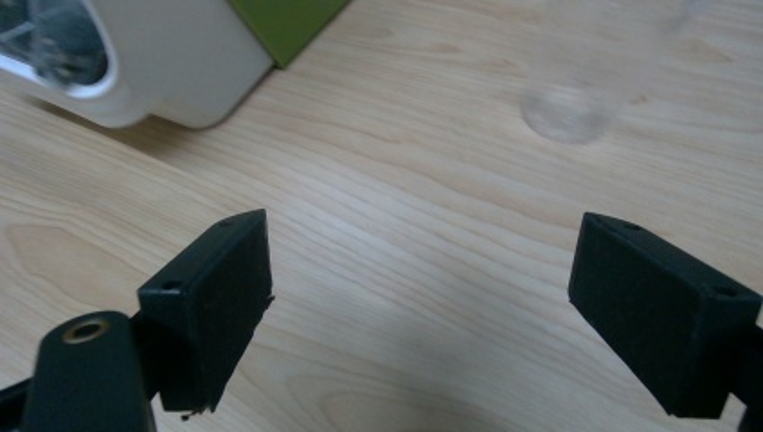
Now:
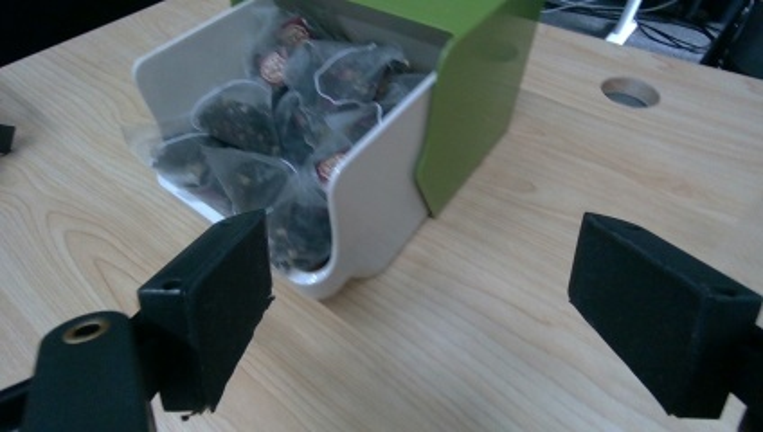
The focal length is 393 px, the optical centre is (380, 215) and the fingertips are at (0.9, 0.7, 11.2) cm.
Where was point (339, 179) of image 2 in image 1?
out of view
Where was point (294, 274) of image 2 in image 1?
[71, 88]
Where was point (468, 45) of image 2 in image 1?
out of view
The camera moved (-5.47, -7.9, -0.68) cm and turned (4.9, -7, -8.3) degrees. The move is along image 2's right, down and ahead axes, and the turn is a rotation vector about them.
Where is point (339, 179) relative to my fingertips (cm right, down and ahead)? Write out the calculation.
In image 1: out of view, so can't triangulate
Depth ≈ 14.3 cm
Right of the camera = (x − centre x) × depth ÷ focal length = (339 − 380) × 14.3 ÷ 393 = -1.5 cm
Down from the camera = (y − centre y) × depth ÷ focal length = (179 − 215) × 14.3 ÷ 393 = -1.3 cm
Offset = (right, down, depth) − fingertips = (-1.5, -1.3, 14.3) − (0.9, 0.7, 11.2) = (-2.4, -2.0, 3.1) cm
Between the fingers? no
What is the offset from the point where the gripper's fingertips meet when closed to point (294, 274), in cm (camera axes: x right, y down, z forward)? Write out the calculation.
In image 1: (71, 88)
Lens distortion: small
With the camera's turn undone = (71, 88) rotated by (-4.9, 7, 8.3) degrees = (165, 97)
Shift in y = 97 − 274 = -177 px
Pixels from centre = 97 − 215 = -118 px
Depth = (focal length × move down − pixels from centre × move ahead) ÷ shift = (393 × (-7.9) − (-118) × (-0.68)) ÷ (-177) = (-3104.7 − 80.24) ÷ (-177) = -3184.94 ÷ (-177) = 18.0 cm
Right of the camera = (x − centre x) × depth ÷ focal length = (294 − 380) × 18.0 ÷ 393 = -3.9 cm
Down from the camera = (y − centre y) × depth ÷ focal length = (274 − 215) × 18.0 ÷ 393 = 2.7 cm
Offset = (right, down, depth) − fingertips = (-3.9, 2.7, 18.0) − (0.9, 0.7, 11.2) = (-4.8, 2.0, 6.8) cm
Between the fingers? no
